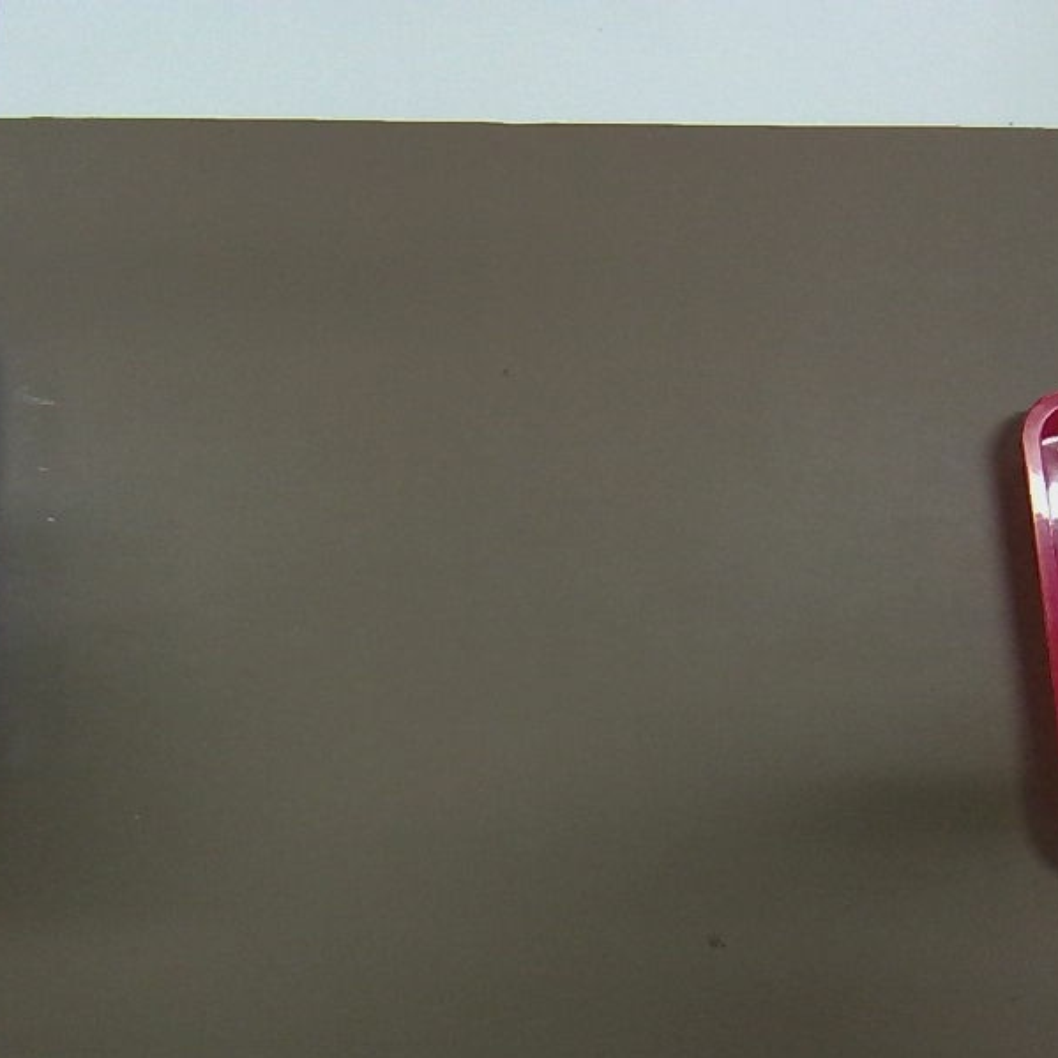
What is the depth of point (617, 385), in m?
0.88
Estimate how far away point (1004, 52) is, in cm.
90.9
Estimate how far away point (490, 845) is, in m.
0.84
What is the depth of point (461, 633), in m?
0.85
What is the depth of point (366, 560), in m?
0.86
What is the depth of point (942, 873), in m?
0.84
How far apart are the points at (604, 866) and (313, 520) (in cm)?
32.0
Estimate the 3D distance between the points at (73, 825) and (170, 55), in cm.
57.5
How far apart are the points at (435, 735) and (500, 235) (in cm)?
36.9
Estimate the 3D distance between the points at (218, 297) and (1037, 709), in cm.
65.1
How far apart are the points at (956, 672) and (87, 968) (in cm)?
64.0
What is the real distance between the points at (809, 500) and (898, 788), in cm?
21.2
